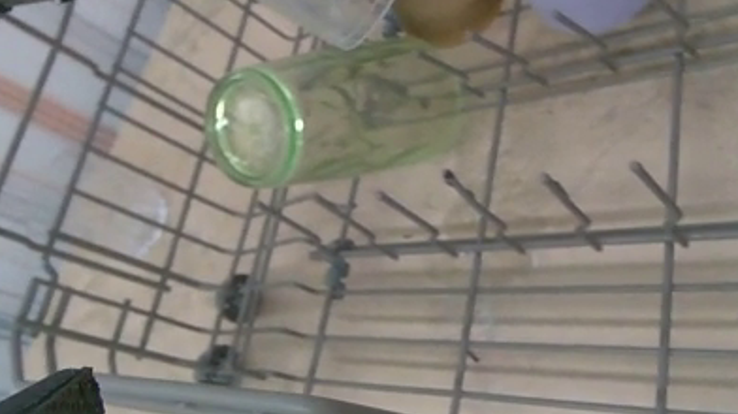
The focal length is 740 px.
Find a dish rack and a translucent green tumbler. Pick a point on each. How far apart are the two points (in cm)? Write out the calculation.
Dish rack: at (560, 300), depth ≈ 40.6 cm
Translucent green tumbler: at (326, 113), depth ≈ 37.8 cm
Difference in the image plane ≈ 15.8 cm
Depth difference = 40.6 − 37.8 = 2.8 cm
Straight-line distance = √(difference in the image plane² + depth difference²) = √(15.8² + 2.8²) = 16.0 cm
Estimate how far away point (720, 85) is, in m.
0.403
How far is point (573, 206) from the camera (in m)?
0.415
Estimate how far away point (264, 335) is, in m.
0.530
